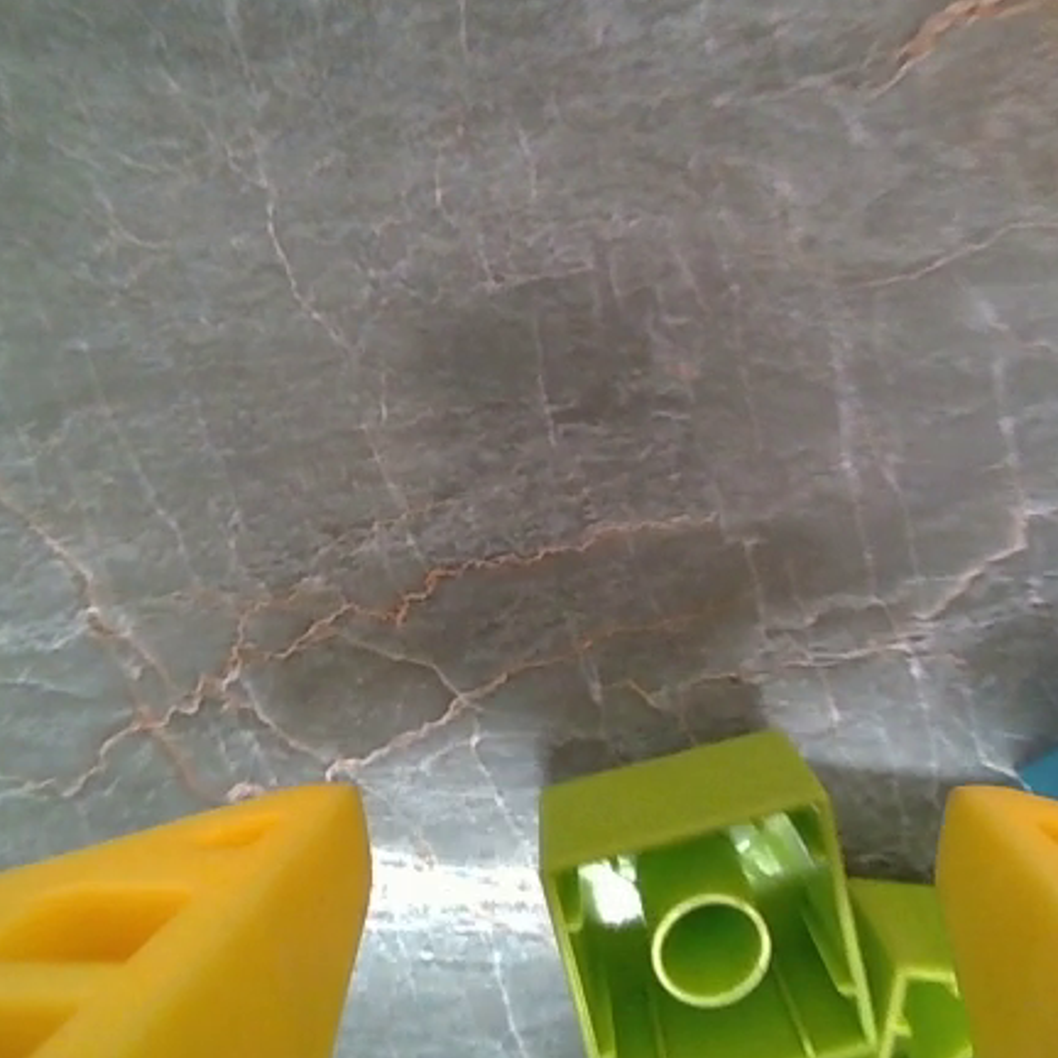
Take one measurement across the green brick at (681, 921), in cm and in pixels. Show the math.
Real size ~ 3.2 cm
Edges: (558, 947), (846, 888)
Size in the image = sqrt((846 - 558)**2 + (947 - 888)**2) = 294 px
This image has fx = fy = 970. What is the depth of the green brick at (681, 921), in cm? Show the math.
Distance from the camera = focal length * real size / size in the image = 970 * 3.2 / 294 = 10.6 cm
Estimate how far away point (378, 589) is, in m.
0.119
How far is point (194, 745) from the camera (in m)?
0.118
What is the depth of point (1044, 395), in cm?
12.5
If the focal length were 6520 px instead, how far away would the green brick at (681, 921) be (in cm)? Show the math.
Distance from the camera = focal length * real size / size in the image = 6520 * 3.2 / 294 = 71.0 cm
